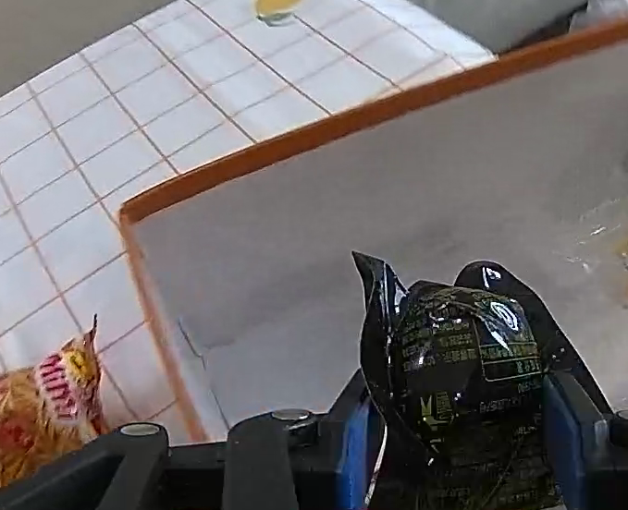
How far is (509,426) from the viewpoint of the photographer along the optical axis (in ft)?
0.42

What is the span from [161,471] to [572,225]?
302 millimetres

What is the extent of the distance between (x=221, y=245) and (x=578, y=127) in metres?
0.18

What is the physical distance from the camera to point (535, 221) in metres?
0.35

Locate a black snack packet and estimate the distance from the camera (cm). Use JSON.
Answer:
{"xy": [467, 356], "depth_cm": 13.1}

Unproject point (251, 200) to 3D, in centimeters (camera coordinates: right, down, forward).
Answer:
(-2.4, -2.1, 26.3)

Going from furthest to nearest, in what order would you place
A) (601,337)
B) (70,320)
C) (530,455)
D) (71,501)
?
(70,320)
(601,337)
(530,455)
(71,501)

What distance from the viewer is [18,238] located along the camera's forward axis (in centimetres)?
39.1

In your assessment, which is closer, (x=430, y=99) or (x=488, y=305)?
(x=488, y=305)

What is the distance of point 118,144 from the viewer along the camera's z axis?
0.43 meters

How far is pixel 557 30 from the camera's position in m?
0.85

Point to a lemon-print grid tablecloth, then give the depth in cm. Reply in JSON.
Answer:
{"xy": [143, 88], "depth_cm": 45.9}

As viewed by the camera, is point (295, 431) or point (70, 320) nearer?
point (295, 431)

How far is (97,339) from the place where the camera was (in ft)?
1.12

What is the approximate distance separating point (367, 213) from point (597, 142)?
0.448 feet

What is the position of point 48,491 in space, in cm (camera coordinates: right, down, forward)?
(-3.7, 3.2, 8.5)

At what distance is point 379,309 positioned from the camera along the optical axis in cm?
14.7

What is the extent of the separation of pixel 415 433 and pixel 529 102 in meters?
0.20

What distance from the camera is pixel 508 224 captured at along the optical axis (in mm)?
350
